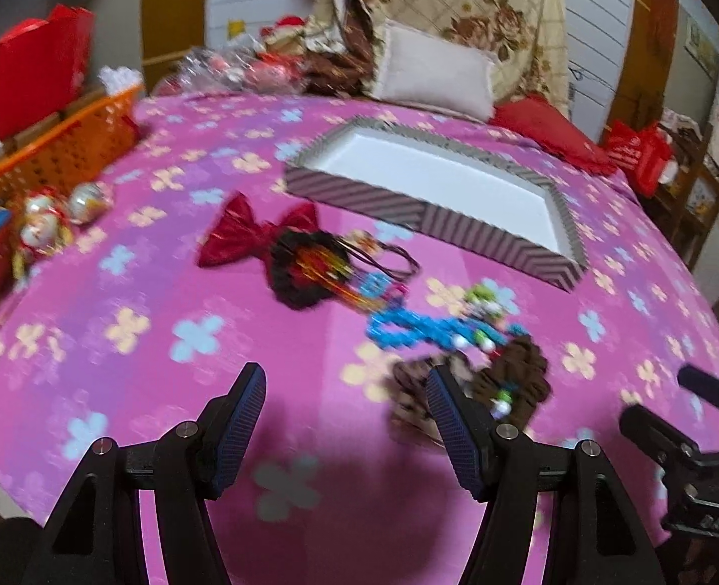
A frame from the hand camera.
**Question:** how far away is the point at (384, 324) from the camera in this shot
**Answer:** About 8.3 inches.

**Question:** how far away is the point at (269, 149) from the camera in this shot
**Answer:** About 15.6 inches.

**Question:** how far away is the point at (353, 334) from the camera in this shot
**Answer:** About 8.1 inches.

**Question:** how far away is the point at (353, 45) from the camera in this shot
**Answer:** About 29.5 inches.

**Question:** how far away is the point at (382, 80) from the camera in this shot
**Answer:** About 31.7 inches.

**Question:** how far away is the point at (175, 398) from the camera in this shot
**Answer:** About 6.1 inches.

